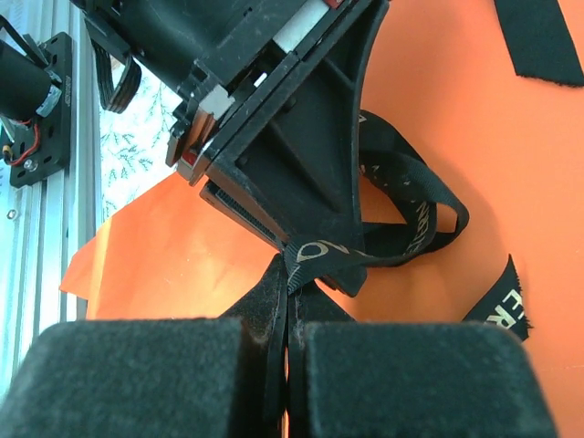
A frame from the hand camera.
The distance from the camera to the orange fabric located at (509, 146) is 17.0 centimeters.
